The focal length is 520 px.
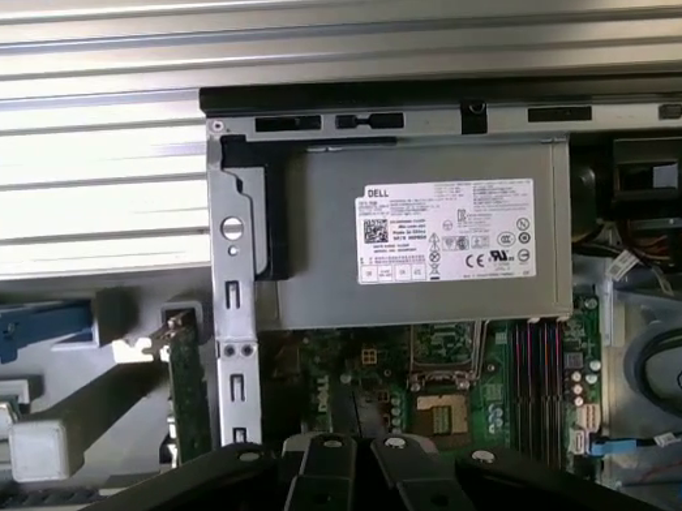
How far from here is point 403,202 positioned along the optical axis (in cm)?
22.5

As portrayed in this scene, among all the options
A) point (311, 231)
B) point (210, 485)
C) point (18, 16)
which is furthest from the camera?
point (18, 16)

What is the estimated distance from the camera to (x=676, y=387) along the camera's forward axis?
0.40 metres

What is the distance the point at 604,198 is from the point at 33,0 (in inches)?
16.85

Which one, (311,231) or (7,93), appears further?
(7,93)

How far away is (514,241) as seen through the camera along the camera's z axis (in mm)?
228

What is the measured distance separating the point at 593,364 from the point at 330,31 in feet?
1.00

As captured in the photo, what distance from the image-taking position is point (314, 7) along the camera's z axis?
37.3 cm

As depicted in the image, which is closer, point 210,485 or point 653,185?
point 210,485

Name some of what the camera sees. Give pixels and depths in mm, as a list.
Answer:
- ram (187, 398): 311 mm

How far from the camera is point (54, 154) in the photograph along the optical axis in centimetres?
36.6

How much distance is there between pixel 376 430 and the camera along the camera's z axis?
141 millimetres

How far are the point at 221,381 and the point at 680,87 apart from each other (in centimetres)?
22.4

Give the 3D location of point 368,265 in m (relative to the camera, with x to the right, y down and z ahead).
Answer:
(0.012, 0.004, 0.224)

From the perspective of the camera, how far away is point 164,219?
0.37 meters

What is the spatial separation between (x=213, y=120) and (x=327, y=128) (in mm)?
47

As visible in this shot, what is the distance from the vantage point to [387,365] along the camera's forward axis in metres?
0.37

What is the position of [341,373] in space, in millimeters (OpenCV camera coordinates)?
(0, 84, 365)
